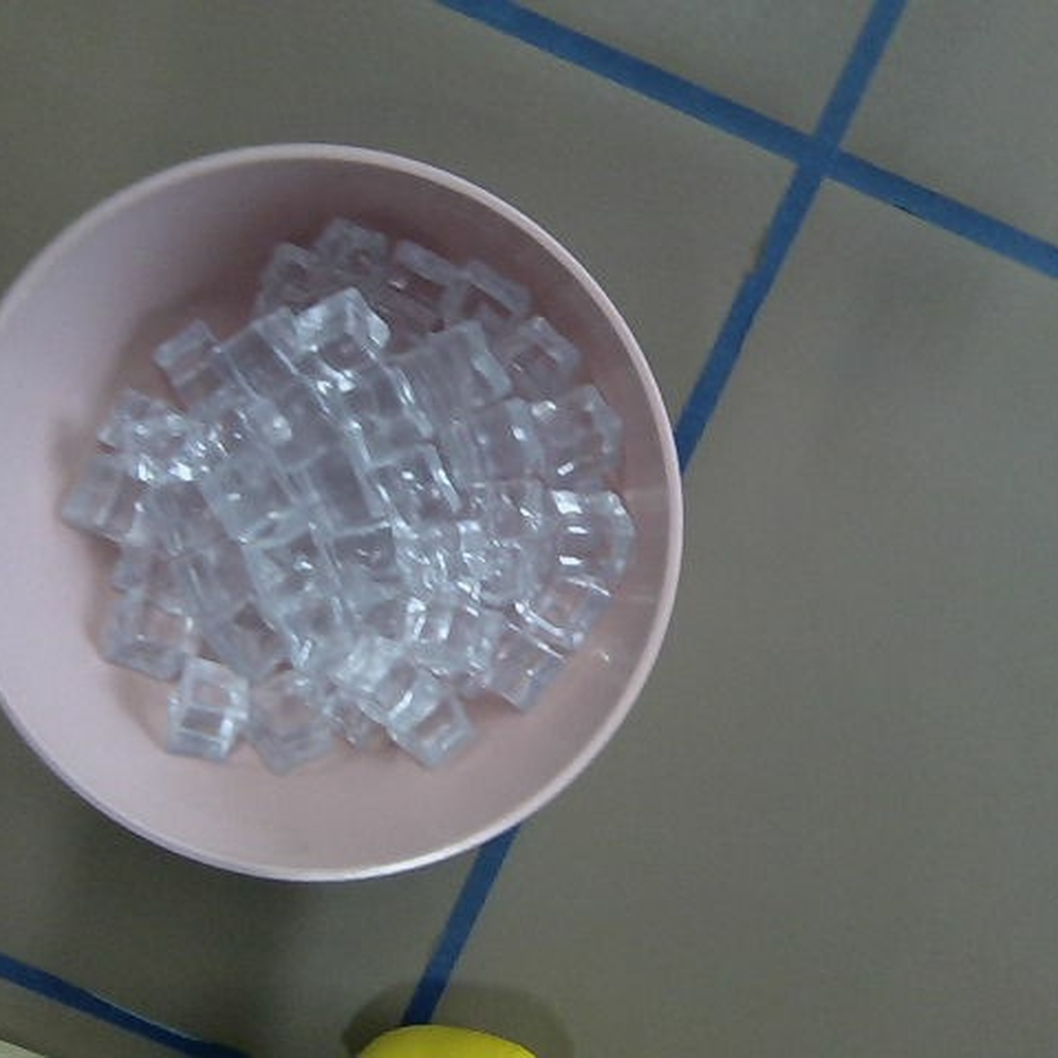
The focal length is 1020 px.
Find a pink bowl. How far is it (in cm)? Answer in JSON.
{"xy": [175, 252], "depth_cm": 29.9}
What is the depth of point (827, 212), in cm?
35.6
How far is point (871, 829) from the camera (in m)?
0.385
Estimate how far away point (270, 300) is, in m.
0.325
